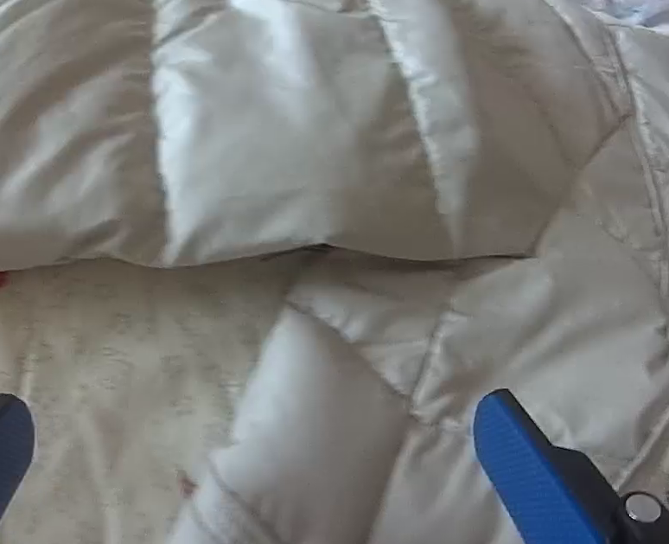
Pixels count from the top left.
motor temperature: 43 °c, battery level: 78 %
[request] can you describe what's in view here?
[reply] a puffy, light beige quilted item that looks like a jacket fills most of the view, lying on a pale, faintly patterned surface. two blue and black gripper fingers poke in at the lower left and lower right. there's also a tiny bit of red at the left edge.
[request] dist the puffy beige jacket located at column 226, row 103 to the spot located at column 53, row 345?
[reply] approx 0.10 meters
[request] Is the puffy beige jacket located at column 226, row 103 more than 0.4 meters from where the picture was taken? Answer yes or no.
[reply] no
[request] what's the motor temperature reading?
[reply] 43 °c
[request] In this picture, how far from the camera is the spot located at column 53, row 345?
[reply] I'd estimate 0.15 meters.
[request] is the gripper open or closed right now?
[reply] it's open
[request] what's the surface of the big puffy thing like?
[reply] it's smooth and slightly shiny, with stitched seams splitting it into padded sections.
